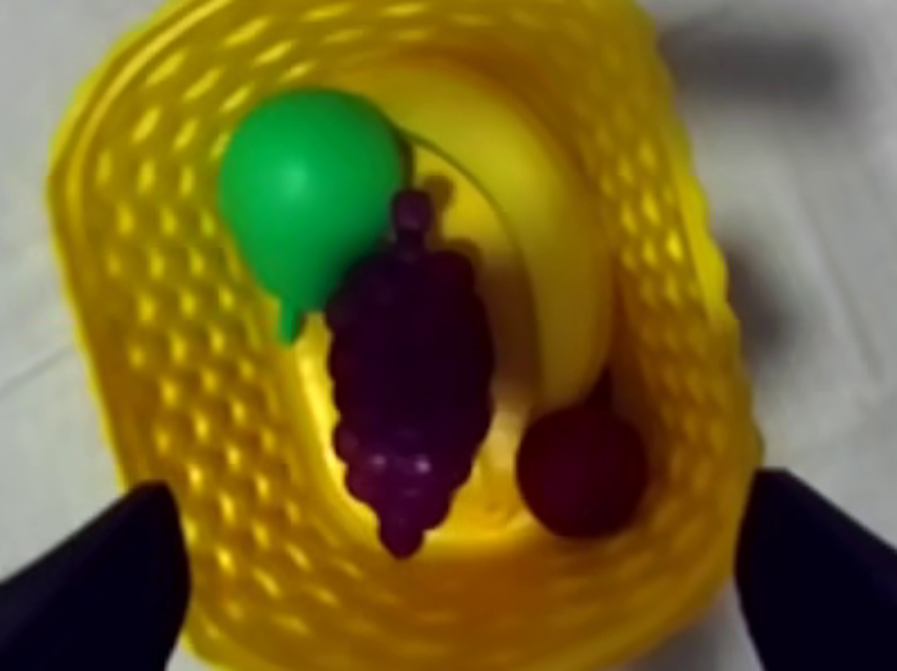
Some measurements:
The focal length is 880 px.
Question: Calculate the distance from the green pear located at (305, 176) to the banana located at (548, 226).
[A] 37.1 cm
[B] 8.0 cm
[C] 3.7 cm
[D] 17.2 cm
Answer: [B] 8.0 cm

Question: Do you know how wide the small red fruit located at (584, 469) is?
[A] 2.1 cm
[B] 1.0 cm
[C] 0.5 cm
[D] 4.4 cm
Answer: [D] 4.4 cm

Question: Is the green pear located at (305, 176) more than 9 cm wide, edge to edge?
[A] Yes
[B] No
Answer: [B] No

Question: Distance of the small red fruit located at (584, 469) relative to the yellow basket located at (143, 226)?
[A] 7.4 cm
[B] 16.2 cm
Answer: [B] 16.2 cm

